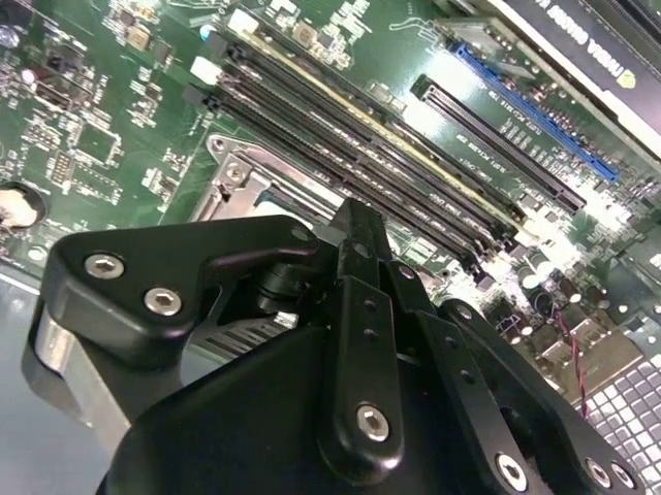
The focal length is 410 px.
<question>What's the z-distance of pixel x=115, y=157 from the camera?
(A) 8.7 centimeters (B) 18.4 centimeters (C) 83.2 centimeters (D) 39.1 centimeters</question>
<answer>(B)</answer>
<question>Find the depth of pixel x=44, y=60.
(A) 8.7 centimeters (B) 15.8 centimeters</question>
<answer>(B)</answer>
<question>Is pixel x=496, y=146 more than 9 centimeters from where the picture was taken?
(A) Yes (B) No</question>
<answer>(A)</answer>
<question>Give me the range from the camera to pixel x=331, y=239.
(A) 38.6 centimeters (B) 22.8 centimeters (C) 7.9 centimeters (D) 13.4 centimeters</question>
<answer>(D)</answer>
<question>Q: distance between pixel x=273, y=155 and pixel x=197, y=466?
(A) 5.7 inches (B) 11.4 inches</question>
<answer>(A)</answer>
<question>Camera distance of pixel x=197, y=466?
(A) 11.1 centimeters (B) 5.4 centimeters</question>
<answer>(B)</answer>
